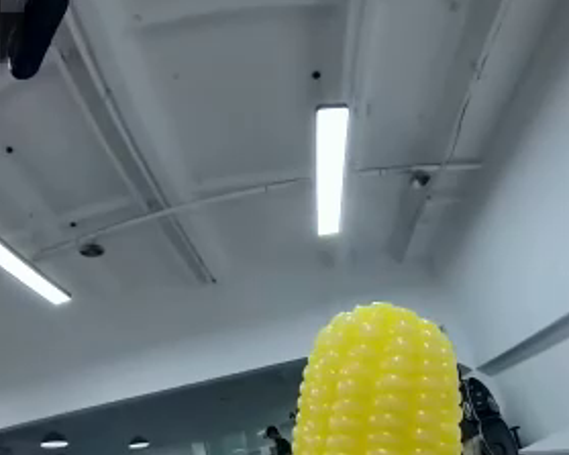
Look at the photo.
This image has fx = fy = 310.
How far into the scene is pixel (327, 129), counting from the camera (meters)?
~2.02 metres

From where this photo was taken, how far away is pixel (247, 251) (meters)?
~3.77 metres

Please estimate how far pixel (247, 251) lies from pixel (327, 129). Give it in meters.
~2.08 metres

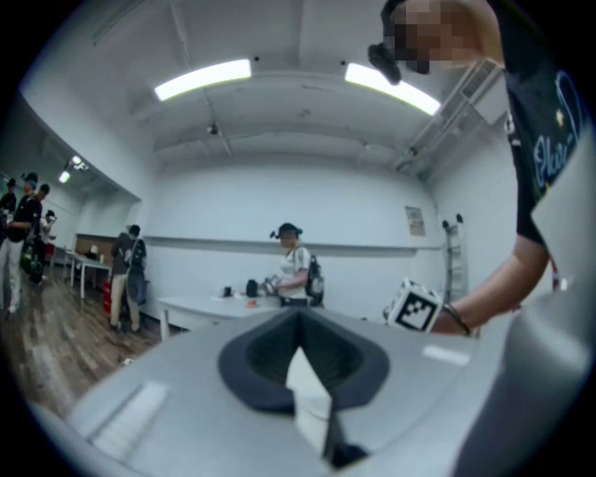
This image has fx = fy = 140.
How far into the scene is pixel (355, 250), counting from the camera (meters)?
~2.00 metres

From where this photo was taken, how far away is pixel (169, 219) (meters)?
~1.86 metres

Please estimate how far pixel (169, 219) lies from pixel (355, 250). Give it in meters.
~3.03 metres

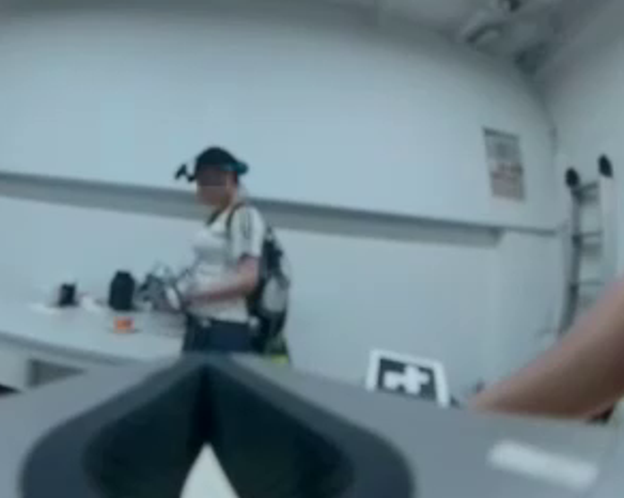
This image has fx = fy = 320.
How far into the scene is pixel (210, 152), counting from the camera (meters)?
~1.24 metres

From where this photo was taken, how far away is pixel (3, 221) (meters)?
~1.42 metres

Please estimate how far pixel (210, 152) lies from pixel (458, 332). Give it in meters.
~2.13 metres

